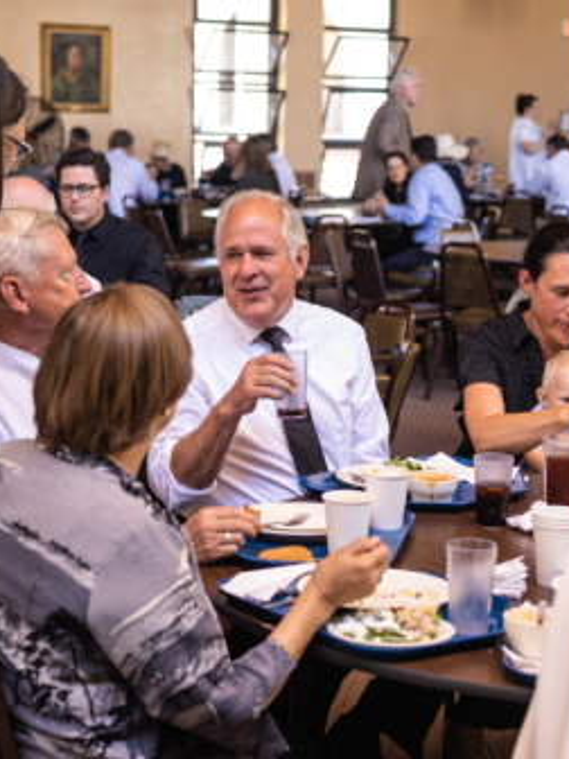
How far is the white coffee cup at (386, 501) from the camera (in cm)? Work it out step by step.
Opposite edges: (386, 466), (386, 530)
Actual size ~ 10.9 cm
Size in the image = 530 - 466 = 64 px
Focal length ~ 1210 px
Depth = focal length * actual size / size in the image = 1210 * 10.9 / 64 = 206.1 cm
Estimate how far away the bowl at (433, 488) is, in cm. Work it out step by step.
Opposite edges: (408, 484), (458, 484)
Actual size ~ 9.3 cm
Size in the image = 458 - 408 = 50 px
Depth = focal length * actual size / size in the image = 1210 * 9.3 / 50 = 225.1 cm
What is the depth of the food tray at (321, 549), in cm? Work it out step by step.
Opposite edges: (236, 557), (412, 526)
Actual size ~ 29.5 cm
Size in the image = sqrt((412 - 236)**2 + (557 - 526)**2) = 179 px
Depth = focal length * actual size / size in the image = 1210 * 29.5 / 179 = 199.4 cm
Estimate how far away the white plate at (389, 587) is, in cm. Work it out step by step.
Opposite edges: (342, 605), (447, 600)
Actual size ~ 15.4 cm
Size in the image = sqrt((447 - 342)**2 + (605 - 600)**2) = 105 px
Depth = focal length * actual size / size in the image = 1210 * 15.4 / 105 = 177.5 cm
